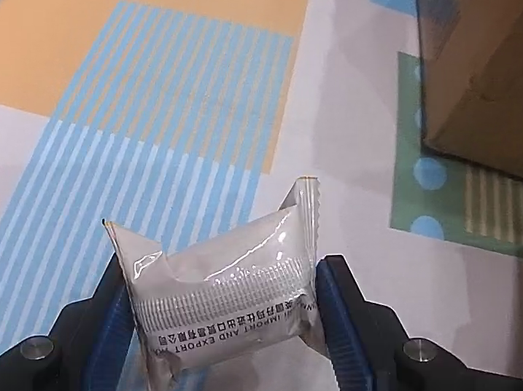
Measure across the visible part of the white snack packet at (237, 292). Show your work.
Physical size ~ 4.2 cm
Endpoints: (134, 315), (313, 276)
Apparent size = sqrt((313 - 134)**2 + (315 - 276)**2) = 183 px
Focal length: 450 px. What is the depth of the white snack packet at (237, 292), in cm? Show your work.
Depth = focal length * physical size / apparent size = 450 * 4.2 / 183 = 10.3 cm
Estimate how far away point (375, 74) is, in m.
0.227
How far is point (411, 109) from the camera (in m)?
0.217
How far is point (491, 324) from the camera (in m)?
0.162
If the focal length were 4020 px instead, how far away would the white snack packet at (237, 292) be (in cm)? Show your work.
Depth = focal length * physical size / apparent size = 4020 * 4.2 / 183 = 92.3 cm
